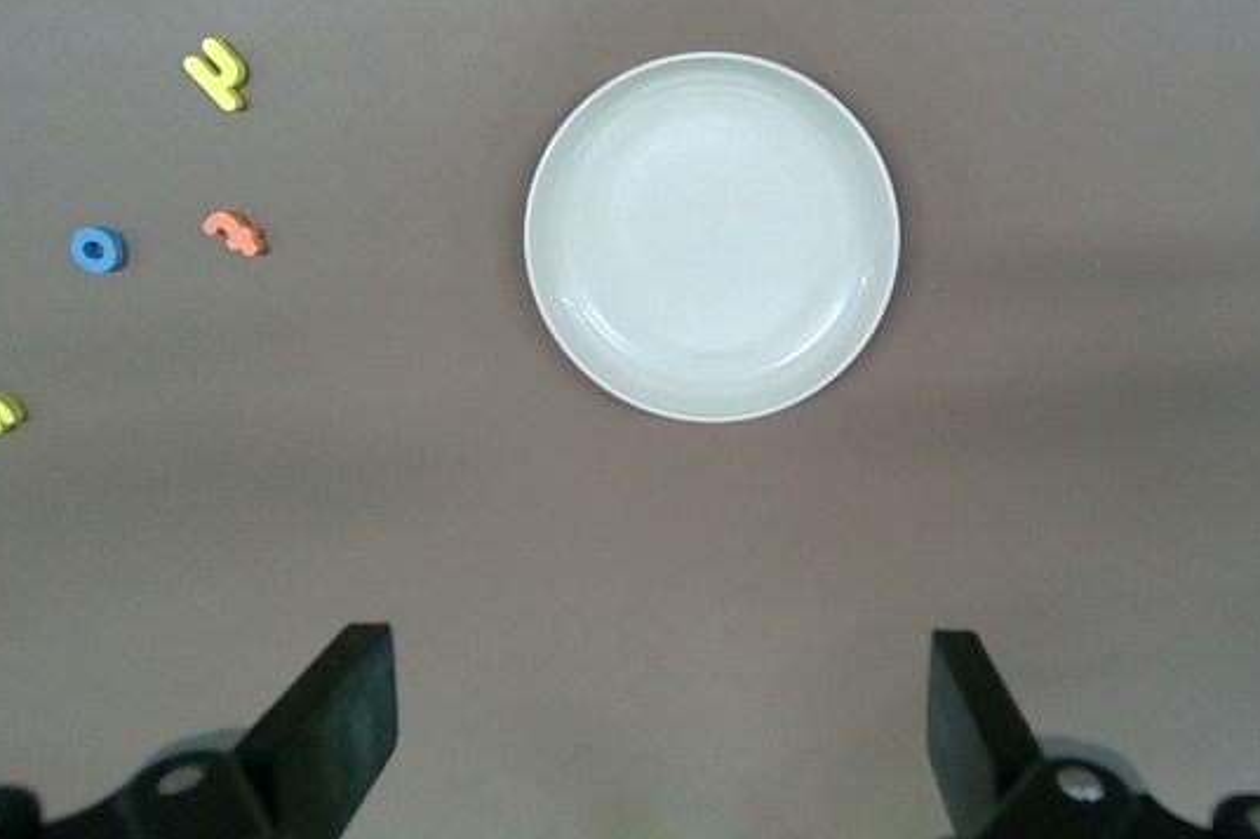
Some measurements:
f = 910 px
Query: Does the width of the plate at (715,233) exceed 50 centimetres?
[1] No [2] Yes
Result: [1]
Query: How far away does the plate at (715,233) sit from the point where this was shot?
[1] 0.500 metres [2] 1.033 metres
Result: [1]
